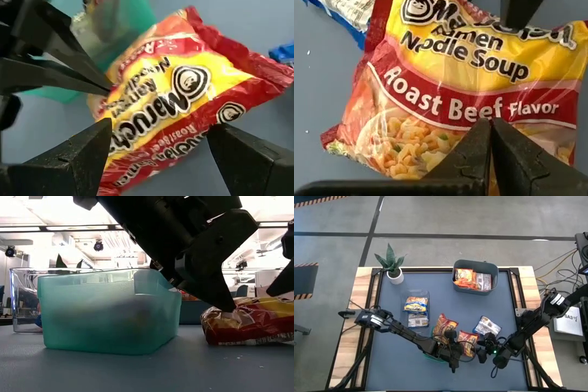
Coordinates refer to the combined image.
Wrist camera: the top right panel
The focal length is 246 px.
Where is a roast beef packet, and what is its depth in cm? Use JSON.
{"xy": [475, 92], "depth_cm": 10.3}
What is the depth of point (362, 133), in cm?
10.5
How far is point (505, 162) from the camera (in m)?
0.08
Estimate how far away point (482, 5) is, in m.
0.16
